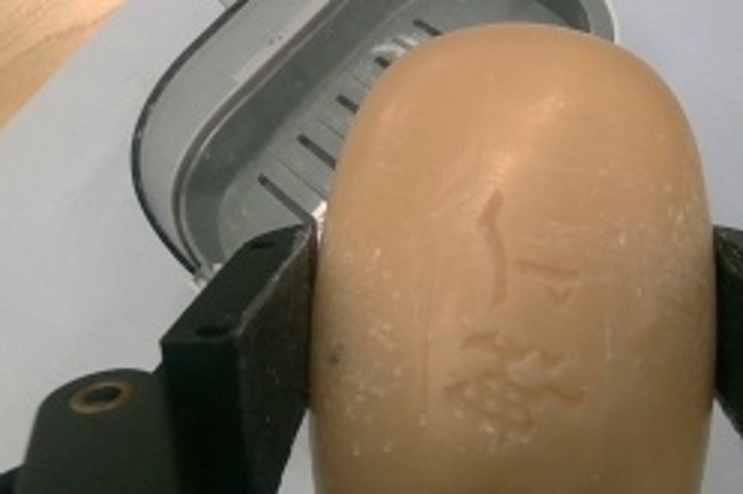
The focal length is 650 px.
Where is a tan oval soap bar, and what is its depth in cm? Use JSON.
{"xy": [513, 300], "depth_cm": 8.2}
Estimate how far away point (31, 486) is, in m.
0.059
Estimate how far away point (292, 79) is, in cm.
18.5
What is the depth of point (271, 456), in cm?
8.2
